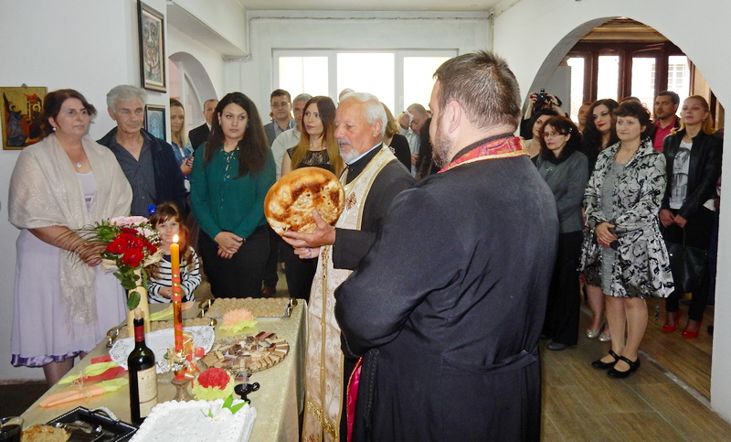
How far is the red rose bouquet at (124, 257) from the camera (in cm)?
172.1
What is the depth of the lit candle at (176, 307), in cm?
151.6
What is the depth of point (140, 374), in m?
1.461
